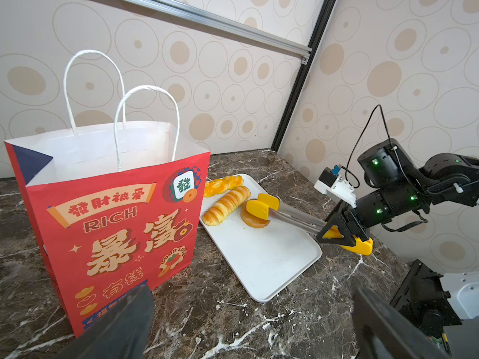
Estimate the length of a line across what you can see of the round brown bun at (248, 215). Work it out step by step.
Real size ≈ 8.3 cm
Opposite edges: (241, 209), (263, 227)
Apparent size = sqrt((263 - 241)^2 + (227 - 209)^2) = 28 px
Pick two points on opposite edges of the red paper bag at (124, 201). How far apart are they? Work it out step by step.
Real size ≈ 28.9 cm
Opposite edges: (92, 125), (160, 284)
Apparent size = sqrt((160 - 92)^2 + (284 - 125)^2) = 173 px
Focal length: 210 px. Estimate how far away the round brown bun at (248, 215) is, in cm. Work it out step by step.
Distance from the camera = focal length * real size / apparent size = 210 * 8.3 / 28 = 62.3 cm
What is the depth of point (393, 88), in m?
0.701
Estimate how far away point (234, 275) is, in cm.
47.9
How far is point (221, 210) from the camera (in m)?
0.578
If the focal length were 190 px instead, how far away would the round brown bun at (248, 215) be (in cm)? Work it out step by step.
Distance from the camera = focal length * real size / apparent size = 190 * 8.3 / 28 = 56.3 cm
